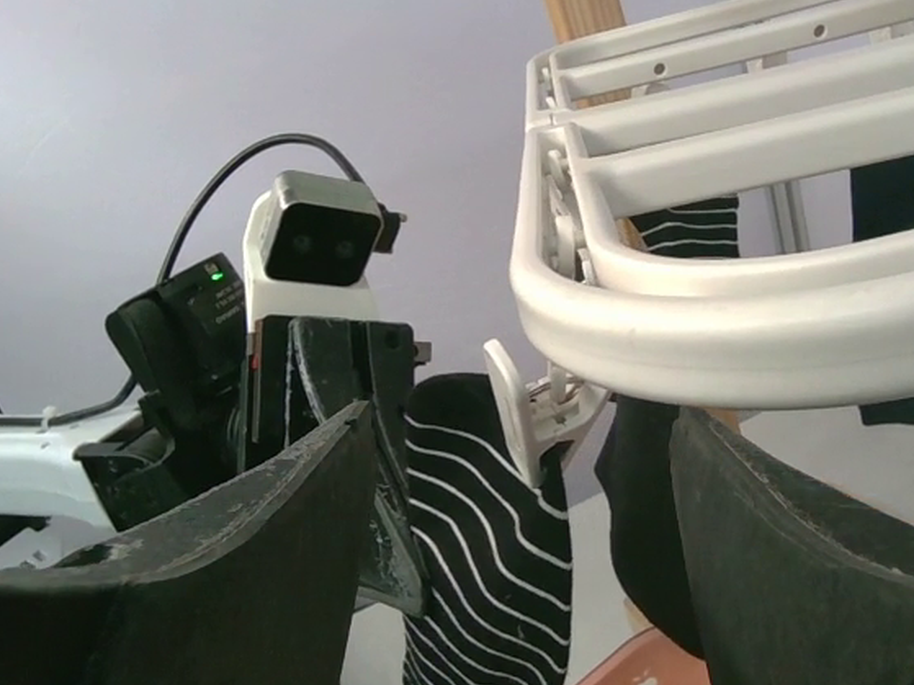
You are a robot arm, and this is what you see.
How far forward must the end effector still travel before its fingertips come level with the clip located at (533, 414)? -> approximately 0.2 in
